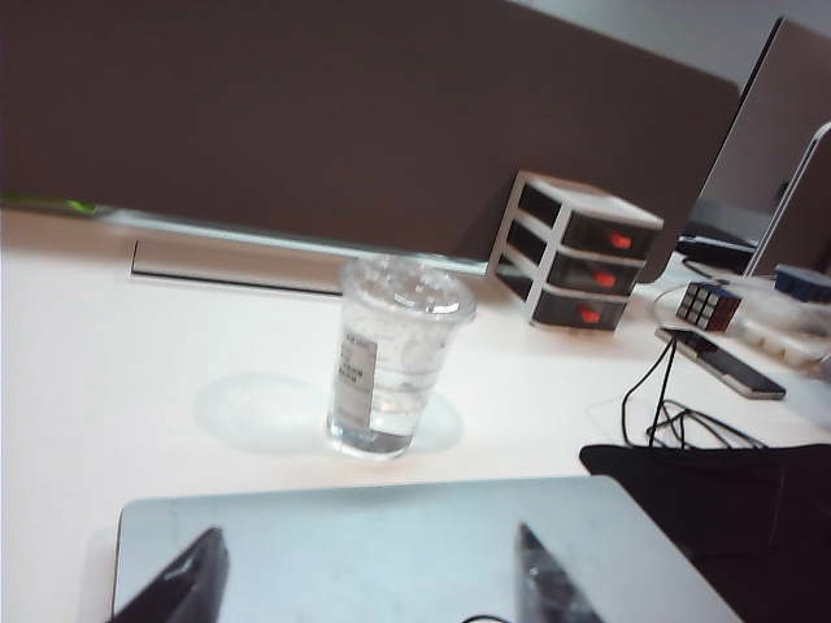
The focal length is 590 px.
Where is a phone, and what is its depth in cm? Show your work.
Position in the image: (736, 375)
Opposite edges: (664, 327), (775, 399)
Apparent span = sqrt((775 - 664)^2 + (399 - 327)^2) = 132 px
Physical span ≈ 16.8 cm
Depth = focal length * physical span / apparent span = 590 * 16.8 / 132 = 75.1 cm
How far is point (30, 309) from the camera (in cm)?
46.1
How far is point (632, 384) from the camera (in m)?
0.646
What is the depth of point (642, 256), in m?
0.717
